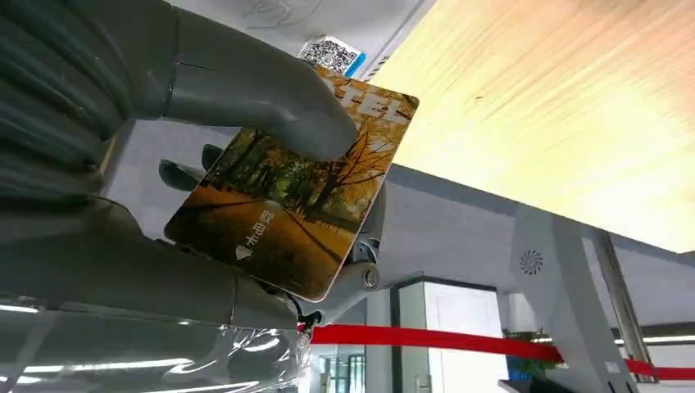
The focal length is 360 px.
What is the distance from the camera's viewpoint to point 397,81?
187 millimetres

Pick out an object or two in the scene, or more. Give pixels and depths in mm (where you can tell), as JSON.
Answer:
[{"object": "card", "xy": [290, 209]}, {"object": "white sticker", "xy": [331, 55], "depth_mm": 148}]

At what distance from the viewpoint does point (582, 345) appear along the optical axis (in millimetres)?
1032

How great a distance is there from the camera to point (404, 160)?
10.12 inches

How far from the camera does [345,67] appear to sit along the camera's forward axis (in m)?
0.153

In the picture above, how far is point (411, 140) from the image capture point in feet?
0.772
